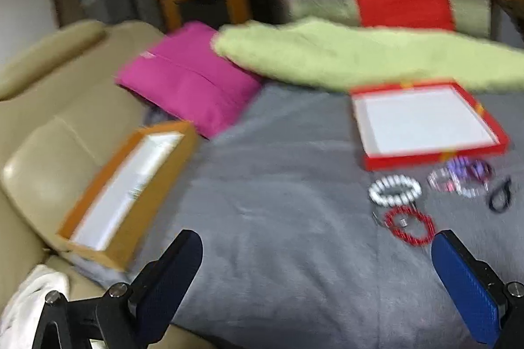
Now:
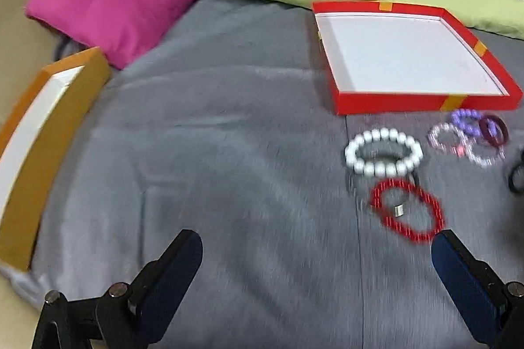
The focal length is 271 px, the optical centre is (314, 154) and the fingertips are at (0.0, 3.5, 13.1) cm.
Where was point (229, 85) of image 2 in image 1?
[295, 154]
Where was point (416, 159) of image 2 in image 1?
[415, 194]
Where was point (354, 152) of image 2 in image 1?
[376, 191]
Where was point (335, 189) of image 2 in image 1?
[363, 214]
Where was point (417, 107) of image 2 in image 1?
[422, 161]
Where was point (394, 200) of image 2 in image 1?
[401, 220]
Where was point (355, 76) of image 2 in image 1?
[380, 143]
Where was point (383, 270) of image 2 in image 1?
[393, 262]
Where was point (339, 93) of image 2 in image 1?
[368, 156]
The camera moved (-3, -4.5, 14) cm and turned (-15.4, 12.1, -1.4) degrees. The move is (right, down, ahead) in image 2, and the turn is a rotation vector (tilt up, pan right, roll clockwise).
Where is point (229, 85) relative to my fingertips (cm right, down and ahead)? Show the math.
Same point in image 1: (295, 154)
Lens distortion: small
Without the rotation = (295, 154) rotated by (15.4, -12.1, 1.4) degrees = (234, 76)
Disparity in y = 76 − 85 = -9 px, too small to triangulate
Estimated depth ≈ 31.0 cm
Right of the camera ≈ -10.4 cm
Down from the camera ≈ -8.4 cm
Offset = (right, down, depth) − fingertips = (-10.4, -8.4, 31.0) − (0.0, 3.5, 13.1) = (-10.4, -11.9, 17.9) cm
Would closing now pinch that exact spot? no
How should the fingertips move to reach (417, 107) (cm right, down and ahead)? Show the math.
Same point in image 1: (422, 161)
Lens distortion: small
Without the rotation = (422, 161) rotated by (15.4, -12.1, 1.4) degrees = (362, 90)
Disparity in x = 362 − 417 = -55 px
Pixels from centre = 362 − 314 = 48 px
Depth = (focal length × move right − pixels from centre × move ahead) ÷ disparity = (271 × (-3) − 48 × 14) ÷ (-55) = (-813 − 672) ÷ (-55) = -1485 ÷ (-55) = 27.0 cm
Right of the camera ≈ 10.8 cm
Down from the camera ≈ -5.0 cm
Offset = (right, down, depth) − fingertips = (10.8, -5.0, 27.0) − (0.0, 3.5, 13.1) = (10.8, -8.5, 13.9) cm
Would closing now pinch that exact spot? no
